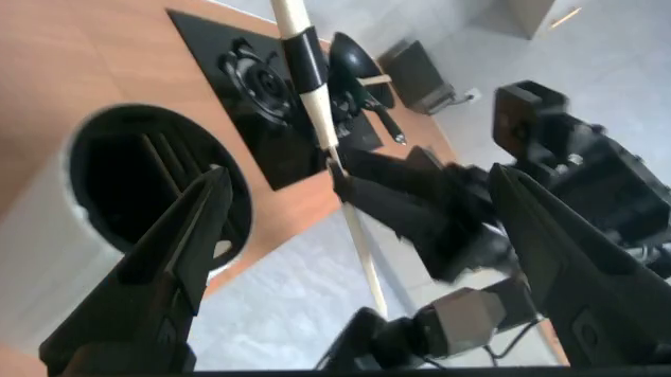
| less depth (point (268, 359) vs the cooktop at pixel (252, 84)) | The cooktop at pixel (252, 84). |
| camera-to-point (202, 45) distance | 0.65m. |
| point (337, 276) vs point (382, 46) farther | Point (337, 276). |
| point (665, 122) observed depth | 1.69m. |
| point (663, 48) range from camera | 1.64m. |
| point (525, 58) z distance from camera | 1.87m. |
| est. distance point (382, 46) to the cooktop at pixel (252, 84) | 1.11m. |
